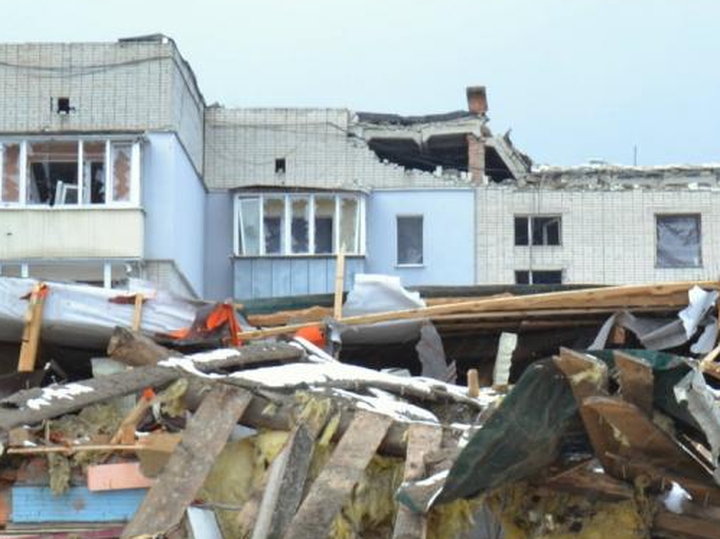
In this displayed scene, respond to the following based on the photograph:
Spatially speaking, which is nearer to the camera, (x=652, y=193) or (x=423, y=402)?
(x=423, y=402)

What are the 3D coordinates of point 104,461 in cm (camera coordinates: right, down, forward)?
(-164, 124, 1335)

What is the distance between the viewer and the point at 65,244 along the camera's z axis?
4176 cm

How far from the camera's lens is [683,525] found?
481 inches

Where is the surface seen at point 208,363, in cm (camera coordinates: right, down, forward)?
(-102, 64, 1389)

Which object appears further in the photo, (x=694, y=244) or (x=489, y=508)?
(x=694, y=244)

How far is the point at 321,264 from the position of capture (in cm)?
4460

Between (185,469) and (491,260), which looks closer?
(185,469)

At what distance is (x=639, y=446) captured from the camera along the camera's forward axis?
1162 centimetres

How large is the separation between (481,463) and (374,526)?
4.52 feet

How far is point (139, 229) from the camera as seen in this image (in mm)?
41291

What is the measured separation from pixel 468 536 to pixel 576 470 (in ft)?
2.71

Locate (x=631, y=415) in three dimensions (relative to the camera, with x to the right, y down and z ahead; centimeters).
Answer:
(150, 82, 1118)

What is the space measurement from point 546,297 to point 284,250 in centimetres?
2897

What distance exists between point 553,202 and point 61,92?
36.2ft

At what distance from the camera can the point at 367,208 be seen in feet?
148

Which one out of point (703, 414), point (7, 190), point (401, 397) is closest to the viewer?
point (703, 414)

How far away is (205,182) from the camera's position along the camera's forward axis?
45463 mm

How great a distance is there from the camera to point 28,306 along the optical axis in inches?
572

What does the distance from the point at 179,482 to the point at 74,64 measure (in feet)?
102

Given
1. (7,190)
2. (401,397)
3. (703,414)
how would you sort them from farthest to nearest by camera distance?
(7,190) → (401,397) → (703,414)

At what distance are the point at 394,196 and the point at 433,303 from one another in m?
28.8

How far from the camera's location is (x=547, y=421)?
11.2m
